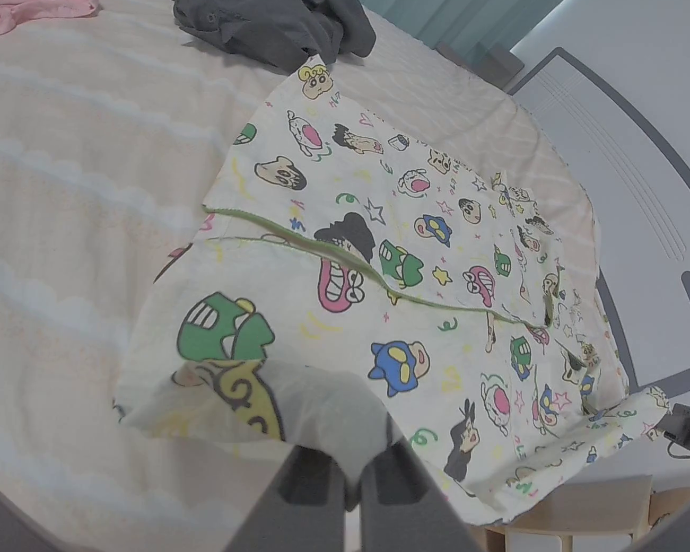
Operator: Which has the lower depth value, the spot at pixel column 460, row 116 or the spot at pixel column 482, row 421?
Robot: the spot at pixel column 482, row 421
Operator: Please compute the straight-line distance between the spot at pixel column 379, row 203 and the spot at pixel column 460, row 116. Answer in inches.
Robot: 19.3 inches
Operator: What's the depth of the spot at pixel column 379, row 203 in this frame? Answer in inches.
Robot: 9.9 inches
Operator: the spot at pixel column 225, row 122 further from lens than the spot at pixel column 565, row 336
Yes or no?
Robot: no
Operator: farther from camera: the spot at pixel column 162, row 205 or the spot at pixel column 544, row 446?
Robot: the spot at pixel column 544, row 446
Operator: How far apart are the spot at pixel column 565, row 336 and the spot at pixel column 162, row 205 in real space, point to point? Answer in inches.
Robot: 21.3 inches
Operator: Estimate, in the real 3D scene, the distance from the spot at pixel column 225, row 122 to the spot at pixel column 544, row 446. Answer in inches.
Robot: 17.1 inches
